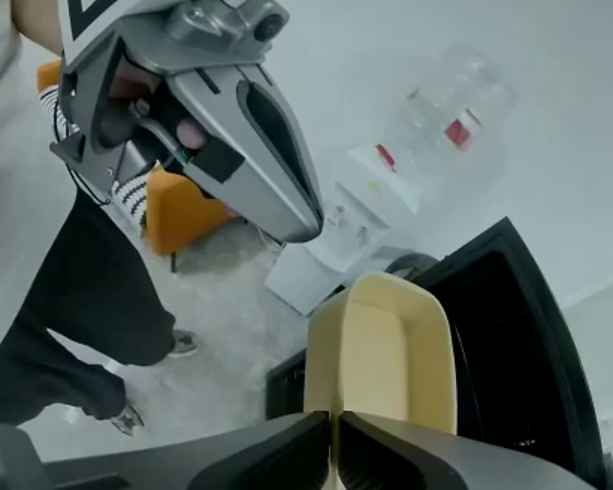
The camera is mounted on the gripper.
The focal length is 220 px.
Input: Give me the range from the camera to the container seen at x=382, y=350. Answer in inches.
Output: 5.9 inches
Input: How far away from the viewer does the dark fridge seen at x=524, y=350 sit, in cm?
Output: 18.7 centimetres
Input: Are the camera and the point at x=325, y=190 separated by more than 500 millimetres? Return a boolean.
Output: true
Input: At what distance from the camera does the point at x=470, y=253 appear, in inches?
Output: 11.2 inches
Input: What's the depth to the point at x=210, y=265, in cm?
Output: 115.6 centimetres
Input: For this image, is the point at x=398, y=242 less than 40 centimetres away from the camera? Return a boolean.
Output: false
